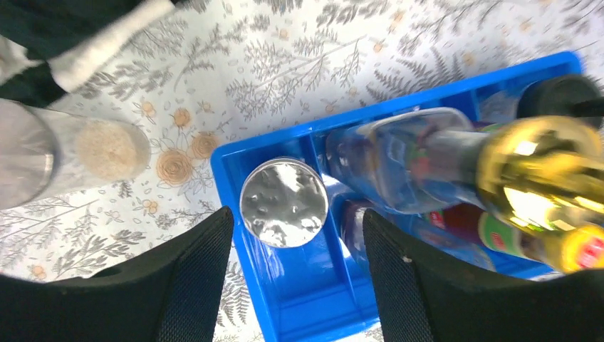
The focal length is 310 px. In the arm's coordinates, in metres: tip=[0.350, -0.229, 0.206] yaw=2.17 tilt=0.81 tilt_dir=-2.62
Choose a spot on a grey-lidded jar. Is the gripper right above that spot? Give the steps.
Grey-lidded jar: at (283, 202)
Going straight down, the gripper lands at: (293, 199)
Error right in the image ≈ -0.006 m
Error up in the image ≈ -0.002 m
Image right, in the arm's axes = (cos(yaw), sin(yaw)) = (cos(2.17), sin(2.17)) = (-0.564, 0.826)
Image up, in the arm's axes = (-sin(yaw), cos(yaw)) = (-0.826, -0.564)
Move = error right * image right + error up * image up = -0.006 * (-0.564, 0.826) + (-0.002) * (-0.826, -0.564) = (0.005, -0.004) m
Target = tip + move = (0.350, -0.229) + (0.005, -0.004) = (0.355, -0.233) m
Distance to move = sqrt(0.005^2 + (-0.004)^2) = 0.006 m
Lined up (within 0.02 m)? 0.006 < 0.02, so yes
